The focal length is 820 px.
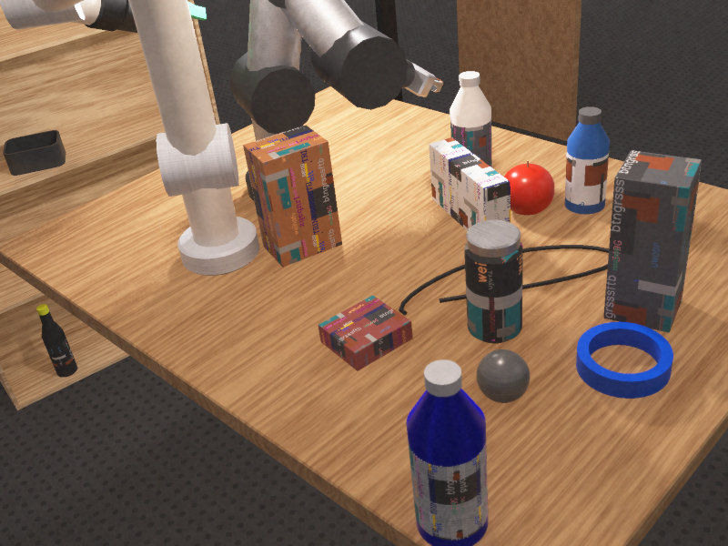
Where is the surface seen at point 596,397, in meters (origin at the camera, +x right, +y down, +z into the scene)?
(0.248, 0.132, 0.876)

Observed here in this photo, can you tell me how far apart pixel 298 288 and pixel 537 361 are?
13.41 inches

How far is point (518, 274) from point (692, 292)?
0.817 feet

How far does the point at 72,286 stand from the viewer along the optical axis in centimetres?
116.1

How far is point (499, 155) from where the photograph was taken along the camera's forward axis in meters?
1.358

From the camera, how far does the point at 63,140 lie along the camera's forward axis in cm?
223.7

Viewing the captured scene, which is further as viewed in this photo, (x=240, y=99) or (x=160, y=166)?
(x=240, y=99)

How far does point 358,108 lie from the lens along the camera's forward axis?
5.168 ft

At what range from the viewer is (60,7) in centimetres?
108.7

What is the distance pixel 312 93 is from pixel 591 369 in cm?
59.2

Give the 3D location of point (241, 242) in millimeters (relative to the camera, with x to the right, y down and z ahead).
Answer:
(-170, -42, 1144)

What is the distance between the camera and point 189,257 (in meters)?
1.136

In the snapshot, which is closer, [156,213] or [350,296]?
[350,296]

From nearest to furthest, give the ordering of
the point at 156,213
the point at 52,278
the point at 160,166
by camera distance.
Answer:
the point at 160,166
the point at 52,278
the point at 156,213

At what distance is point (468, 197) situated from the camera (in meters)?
1.135

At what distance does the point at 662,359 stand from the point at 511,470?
0.701ft

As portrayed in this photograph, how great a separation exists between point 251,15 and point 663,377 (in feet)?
2.430

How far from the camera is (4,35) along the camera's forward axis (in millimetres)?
2030

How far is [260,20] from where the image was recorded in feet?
3.807

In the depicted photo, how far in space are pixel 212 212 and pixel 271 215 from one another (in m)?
0.083

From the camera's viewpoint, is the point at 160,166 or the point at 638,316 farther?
the point at 160,166

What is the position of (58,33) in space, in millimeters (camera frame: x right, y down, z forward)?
(-743, -584, 2002)

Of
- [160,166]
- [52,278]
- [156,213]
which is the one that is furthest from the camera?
[156,213]
